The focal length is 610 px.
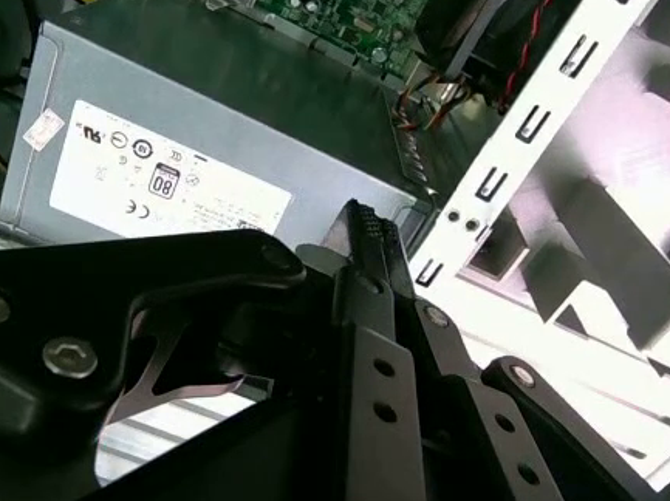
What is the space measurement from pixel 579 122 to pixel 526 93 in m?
0.197

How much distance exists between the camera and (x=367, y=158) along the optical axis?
0.224m

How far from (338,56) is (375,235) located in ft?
0.701

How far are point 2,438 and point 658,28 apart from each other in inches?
13.45

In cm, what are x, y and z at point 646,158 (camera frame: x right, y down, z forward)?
(18.3, -5.4, 36.7)

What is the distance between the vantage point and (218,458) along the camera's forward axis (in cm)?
7.3

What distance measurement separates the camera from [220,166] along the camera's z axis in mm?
210

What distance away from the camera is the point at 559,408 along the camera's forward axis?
0.111 m

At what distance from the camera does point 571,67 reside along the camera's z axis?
178 mm

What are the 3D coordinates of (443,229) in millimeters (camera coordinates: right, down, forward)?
(36, -7, 205)

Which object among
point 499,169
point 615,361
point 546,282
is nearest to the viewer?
point 499,169

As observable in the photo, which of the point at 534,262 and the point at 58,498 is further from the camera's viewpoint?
the point at 534,262

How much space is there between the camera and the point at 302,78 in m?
0.277

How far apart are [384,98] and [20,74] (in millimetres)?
204

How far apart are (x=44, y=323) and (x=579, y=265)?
35.4cm

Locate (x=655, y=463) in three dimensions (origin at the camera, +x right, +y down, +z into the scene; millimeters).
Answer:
(265, 176, 501)

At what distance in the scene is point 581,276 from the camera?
365 mm

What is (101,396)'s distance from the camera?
0.233 ft

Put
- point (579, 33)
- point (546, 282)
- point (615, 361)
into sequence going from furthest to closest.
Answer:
point (615, 361), point (546, 282), point (579, 33)

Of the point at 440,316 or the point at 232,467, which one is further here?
the point at 440,316

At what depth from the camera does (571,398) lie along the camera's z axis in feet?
1.533

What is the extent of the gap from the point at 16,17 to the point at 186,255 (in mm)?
298

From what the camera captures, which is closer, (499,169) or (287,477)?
(287,477)
